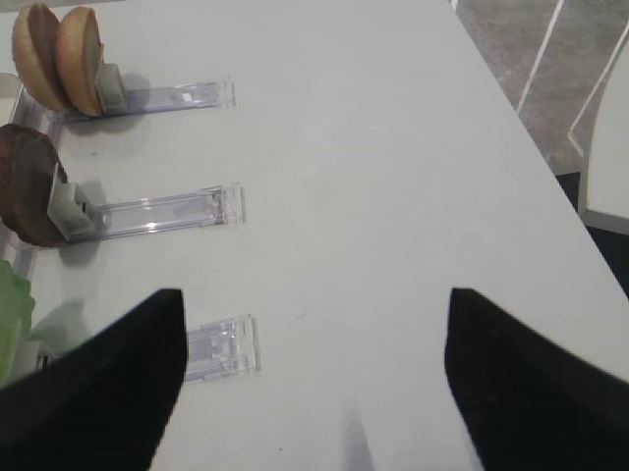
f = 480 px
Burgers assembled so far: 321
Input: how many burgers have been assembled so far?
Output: 321 burgers have been assembled so far.
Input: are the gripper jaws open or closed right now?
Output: The jaws are open.
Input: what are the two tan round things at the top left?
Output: They look like burger bun halves.
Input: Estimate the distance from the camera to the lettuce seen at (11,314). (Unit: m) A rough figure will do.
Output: 0.28 meters
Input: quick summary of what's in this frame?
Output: A white tabletop with clear plastic rails along the left holding burger pieces, and two dark, blurry gripper fingers at the bottom.
